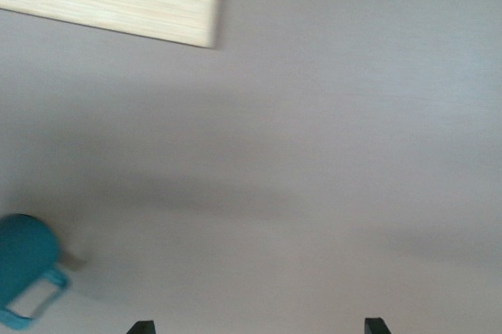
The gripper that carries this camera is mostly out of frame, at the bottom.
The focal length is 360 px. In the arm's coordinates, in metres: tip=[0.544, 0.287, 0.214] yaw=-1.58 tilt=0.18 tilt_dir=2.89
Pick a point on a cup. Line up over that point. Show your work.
Cup: at (21, 263)
Where the gripper would land: (280, 195)
Offset right in the picture ~ -0.241 m
Offset up in the picture ~ -0.050 m
Picture right, in the arm's axes = (cos(yaw), sin(yaw)) = (cos(-1.58), sin(-1.58)) = (-0.009, -1.000)
Picture up, in the arm's axes = (-sin(yaw), cos(yaw)) = (1.000, -0.009)
Move = offset right * picture right + offset up * picture up = -0.241 * (-0.009, -1.000) + (-0.050) * (1.000, -0.009) = (-0.048, 0.241) m
New position = tip + move = (0.544, 0.287) + (-0.048, 0.241) = (0.496, 0.528) m
Length of the move = sqrt((-0.048)**2 + 0.241**2) = 0.246 m
Lined up to begin with (within 0.02 m)? 0.246 >= 0.02, so no
